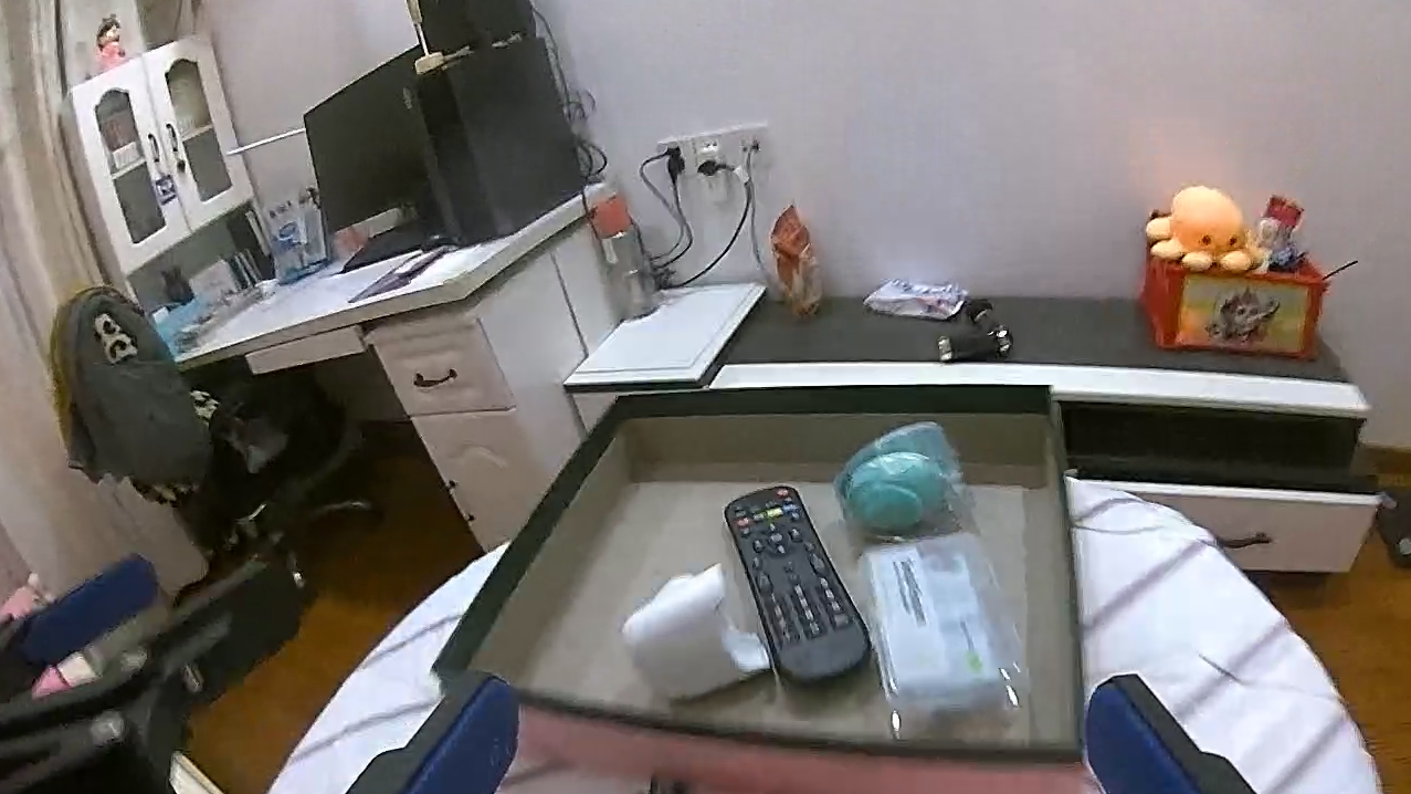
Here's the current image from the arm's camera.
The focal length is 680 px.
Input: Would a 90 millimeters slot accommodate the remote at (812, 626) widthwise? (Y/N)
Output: Y.
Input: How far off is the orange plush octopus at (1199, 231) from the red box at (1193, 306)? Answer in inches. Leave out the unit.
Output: 5.3
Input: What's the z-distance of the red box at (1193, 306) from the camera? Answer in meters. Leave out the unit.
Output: 0.999
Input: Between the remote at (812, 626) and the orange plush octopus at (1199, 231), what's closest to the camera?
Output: remote
